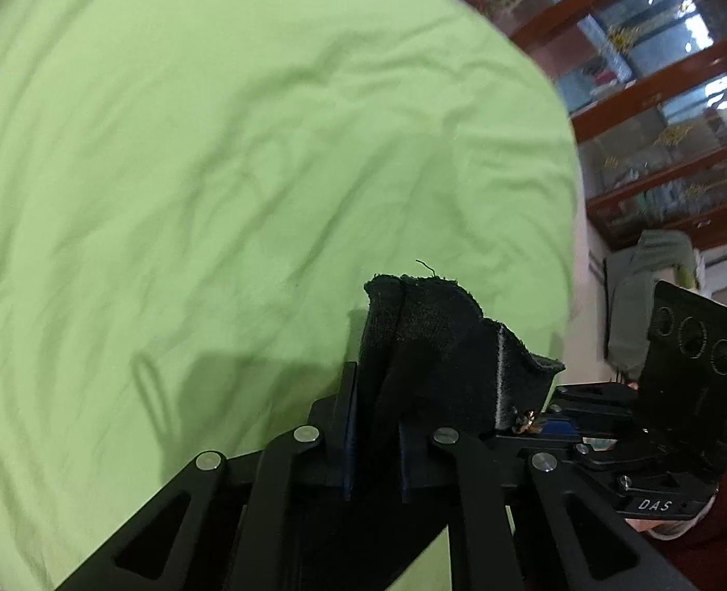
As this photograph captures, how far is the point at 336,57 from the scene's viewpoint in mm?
196

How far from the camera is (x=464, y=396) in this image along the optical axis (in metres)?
0.105

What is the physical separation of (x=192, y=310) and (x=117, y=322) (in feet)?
0.129

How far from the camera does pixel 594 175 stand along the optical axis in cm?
205.4

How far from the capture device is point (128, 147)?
0.408ft

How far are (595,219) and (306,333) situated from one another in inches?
109.19

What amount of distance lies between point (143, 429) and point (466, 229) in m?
0.232

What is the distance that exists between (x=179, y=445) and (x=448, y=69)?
1.202 ft

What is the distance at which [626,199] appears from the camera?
176.2 centimetres

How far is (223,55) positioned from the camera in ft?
0.503

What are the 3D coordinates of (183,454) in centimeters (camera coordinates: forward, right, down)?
(12.0, -8.5, 7.4)

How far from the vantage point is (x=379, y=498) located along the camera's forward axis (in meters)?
0.098

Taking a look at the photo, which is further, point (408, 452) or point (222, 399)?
point (222, 399)

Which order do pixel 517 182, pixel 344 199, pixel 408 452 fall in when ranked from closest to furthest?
pixel 408 452 < pixel 344 199 < pixel 517 182

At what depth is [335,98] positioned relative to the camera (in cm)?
19.0

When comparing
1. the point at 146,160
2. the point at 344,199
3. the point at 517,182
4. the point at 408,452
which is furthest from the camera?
the point at 517,182

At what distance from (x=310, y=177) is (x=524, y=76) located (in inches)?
15.51

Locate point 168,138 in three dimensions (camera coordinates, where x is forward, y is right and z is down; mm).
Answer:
(136, -107, -84)

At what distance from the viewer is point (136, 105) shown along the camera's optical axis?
12.6 cm

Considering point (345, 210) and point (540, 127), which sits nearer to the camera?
point (345, 210)

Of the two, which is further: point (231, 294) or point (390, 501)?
point (231, 294)

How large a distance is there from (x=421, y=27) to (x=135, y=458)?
0.428m

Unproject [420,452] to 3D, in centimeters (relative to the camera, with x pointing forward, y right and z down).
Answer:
(7.6, 1.5, 4.1)
